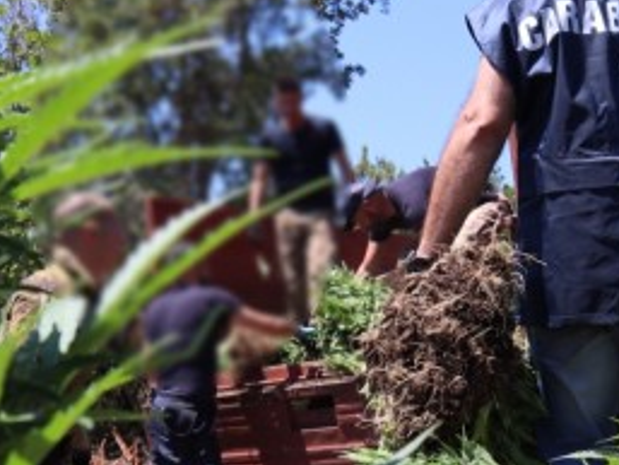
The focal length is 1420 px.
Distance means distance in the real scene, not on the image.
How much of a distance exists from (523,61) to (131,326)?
8.66 ft

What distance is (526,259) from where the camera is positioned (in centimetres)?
323

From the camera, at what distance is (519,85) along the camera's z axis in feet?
11.1

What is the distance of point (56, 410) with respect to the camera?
0.87 meters

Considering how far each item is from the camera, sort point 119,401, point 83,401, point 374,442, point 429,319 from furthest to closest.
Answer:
point 119,401, point 374,442, point 429,319, point 83,401

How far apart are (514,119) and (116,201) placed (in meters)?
2.69

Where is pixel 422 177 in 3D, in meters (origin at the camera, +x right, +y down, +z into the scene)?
(0.36, -0.18, 4.53)

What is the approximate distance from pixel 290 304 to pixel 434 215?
2441 millimetres

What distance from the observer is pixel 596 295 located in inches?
126

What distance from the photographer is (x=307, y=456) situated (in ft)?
14.3

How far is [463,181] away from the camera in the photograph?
3.30 metres

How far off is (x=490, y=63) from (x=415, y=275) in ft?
2.00

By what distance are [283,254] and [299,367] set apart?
365 cm

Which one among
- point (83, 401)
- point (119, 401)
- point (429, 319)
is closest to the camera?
point (83, 401)

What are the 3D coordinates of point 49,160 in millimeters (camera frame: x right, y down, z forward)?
(-150, -42, 842)

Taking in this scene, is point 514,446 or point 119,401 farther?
point 119,401

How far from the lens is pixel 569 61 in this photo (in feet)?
10.9

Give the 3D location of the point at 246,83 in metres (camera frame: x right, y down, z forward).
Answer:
(-0.03, -0.08, 0.79)

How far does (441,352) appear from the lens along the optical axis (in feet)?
9.56

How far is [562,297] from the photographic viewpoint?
10.5 ft

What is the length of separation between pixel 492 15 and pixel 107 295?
9.03 ft

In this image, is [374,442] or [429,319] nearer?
[429,319]

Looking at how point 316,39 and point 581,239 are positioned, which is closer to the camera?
point 316,39
